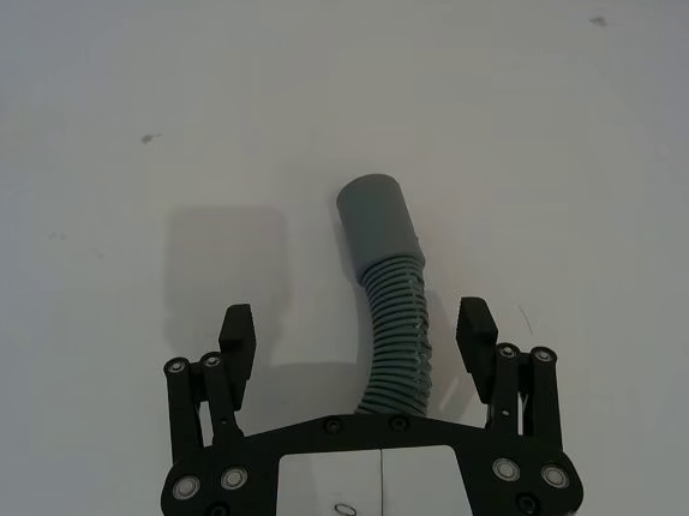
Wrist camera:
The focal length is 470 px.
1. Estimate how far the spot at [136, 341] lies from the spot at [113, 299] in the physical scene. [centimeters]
roughly 2.0 centimeters
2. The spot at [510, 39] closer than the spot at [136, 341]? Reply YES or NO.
NO
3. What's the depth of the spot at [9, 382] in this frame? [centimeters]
roughly 16.3 centimeters
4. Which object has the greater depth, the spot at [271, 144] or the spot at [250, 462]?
the spot at [271, 144]
